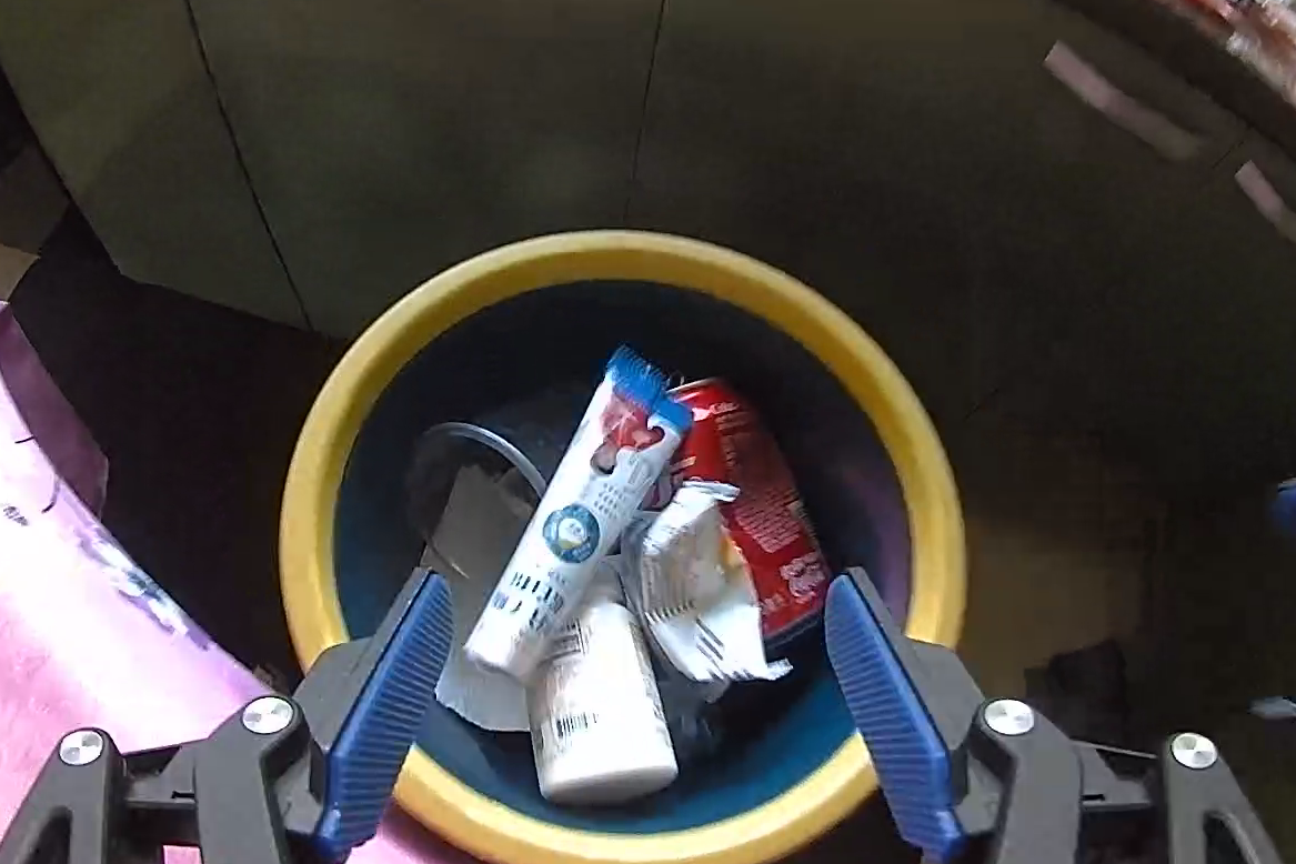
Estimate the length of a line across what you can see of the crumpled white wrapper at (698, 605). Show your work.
Real size: about 7.2 cm
Opposite edges: (670, 499), (721, 688)
Size in the image = sqrt((721 - 670)^2 + (688 - 499)^2) = 196 px
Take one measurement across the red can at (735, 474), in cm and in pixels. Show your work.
Real size: about 10.9 cm
Opposite edges: (687, 383), (813, 620)
Size in the image = sqrt((813 - 687)^2 + (620 - 383)^2) = 268 px
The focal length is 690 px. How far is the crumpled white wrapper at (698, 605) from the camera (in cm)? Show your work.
Depth = focal length * real size / size in the image = 690 * 7.2 / 196 = 25.3 cm
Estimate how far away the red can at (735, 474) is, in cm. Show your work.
Depth = focal length * real size / size in the image = 690 * 10.9 / 268 = 28.1 cm
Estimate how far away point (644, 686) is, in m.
0.218
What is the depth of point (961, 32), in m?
0.340
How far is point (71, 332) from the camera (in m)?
0.859
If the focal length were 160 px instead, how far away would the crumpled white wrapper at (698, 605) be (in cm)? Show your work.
Depth = focal length * real size / size in the image = 160 * 7.2 / 196 = 5.9 cm
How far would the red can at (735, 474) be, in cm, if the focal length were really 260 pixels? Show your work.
Depth = focal length * real size / size in the image = 260 * 10.9 / 268 = 10.6 cm
